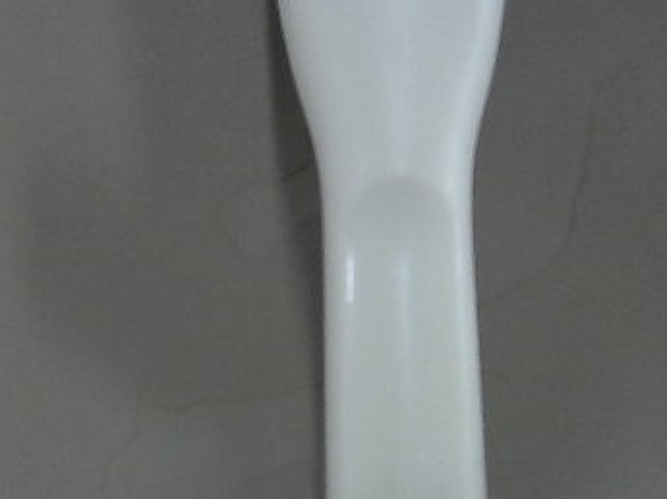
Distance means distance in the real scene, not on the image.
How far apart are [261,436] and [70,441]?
45mm

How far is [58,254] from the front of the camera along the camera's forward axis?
0.670 feet

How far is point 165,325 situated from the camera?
20.6cm

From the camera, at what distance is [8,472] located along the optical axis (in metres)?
0.212

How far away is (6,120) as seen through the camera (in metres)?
0.200

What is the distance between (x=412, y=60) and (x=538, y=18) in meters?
0.055

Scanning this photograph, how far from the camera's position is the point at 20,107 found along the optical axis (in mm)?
200

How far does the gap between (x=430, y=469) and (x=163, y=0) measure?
0.383 feet

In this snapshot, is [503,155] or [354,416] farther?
[503,155]

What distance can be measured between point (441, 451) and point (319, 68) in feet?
0.218

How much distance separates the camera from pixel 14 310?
0.678ft

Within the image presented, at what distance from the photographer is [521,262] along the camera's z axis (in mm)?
200

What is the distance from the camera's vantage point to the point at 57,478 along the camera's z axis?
0.212 meters

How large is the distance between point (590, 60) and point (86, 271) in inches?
4.80

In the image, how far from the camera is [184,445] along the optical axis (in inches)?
8.25

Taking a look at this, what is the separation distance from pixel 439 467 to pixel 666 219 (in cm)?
9.0

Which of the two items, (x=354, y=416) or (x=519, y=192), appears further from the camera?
(x=519, y=192)

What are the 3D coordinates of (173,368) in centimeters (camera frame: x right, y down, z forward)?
(-3.7, 2.7, 20.7)

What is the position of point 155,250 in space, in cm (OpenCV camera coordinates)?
(-4.0, 0.0, 20.3)

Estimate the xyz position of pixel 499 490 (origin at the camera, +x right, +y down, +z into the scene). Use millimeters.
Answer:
(38, 55, 208)
